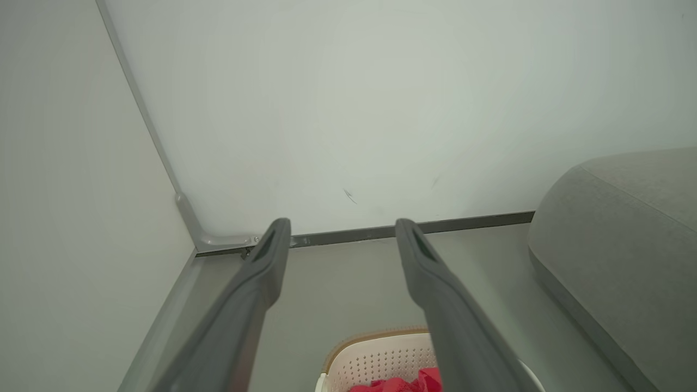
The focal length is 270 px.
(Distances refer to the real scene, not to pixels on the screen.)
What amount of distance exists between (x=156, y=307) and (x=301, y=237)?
0.440 meters

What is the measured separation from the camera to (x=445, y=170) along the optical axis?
0.815 meters

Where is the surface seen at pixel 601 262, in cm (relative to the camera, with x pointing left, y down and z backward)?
(-46.5, 10.2, -46.8)

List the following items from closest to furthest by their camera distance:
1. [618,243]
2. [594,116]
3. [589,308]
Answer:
[618,243], [589,308], [594,116]

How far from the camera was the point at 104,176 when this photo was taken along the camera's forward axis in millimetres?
528

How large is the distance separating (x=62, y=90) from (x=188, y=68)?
0.261 metres

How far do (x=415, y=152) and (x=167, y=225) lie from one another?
0.725 meters

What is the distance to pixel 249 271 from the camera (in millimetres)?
81

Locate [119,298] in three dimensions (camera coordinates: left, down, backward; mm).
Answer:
(466, 184, -516)

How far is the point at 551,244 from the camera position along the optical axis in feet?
1.933

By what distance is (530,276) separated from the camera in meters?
0.744

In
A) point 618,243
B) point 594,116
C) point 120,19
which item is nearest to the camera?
point 618,243

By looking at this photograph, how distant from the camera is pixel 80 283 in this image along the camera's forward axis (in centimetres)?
44.2

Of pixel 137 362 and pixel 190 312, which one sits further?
pixel 190 312

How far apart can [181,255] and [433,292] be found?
2.780ft

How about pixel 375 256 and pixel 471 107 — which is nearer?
pixel 471 107

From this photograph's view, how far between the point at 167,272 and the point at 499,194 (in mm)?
1013

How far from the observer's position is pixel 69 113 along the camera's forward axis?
1.516 feet

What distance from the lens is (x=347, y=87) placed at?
681 millimetres

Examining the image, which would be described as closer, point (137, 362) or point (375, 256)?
point (137, 362)

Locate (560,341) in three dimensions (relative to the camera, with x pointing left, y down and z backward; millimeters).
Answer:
(-480, 306, -580)

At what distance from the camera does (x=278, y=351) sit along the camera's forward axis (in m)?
0.605

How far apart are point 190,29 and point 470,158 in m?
0.814
